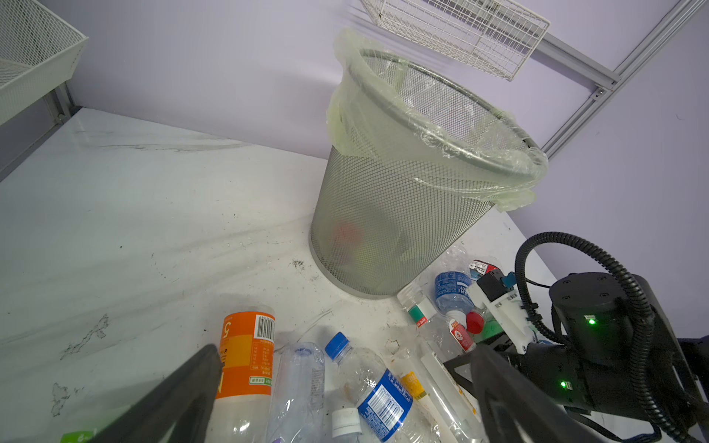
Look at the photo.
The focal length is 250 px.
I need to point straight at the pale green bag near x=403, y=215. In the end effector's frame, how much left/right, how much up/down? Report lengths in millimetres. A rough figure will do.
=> 64 mm to the right, then 42 mm down
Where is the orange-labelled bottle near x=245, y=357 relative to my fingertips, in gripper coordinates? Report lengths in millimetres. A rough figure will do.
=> 106 mm to the left, then 148 mm down, then 106 mm forward
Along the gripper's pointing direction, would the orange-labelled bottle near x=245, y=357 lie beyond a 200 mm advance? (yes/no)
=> no
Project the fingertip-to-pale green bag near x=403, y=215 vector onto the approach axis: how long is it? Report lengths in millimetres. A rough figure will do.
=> 202 mm
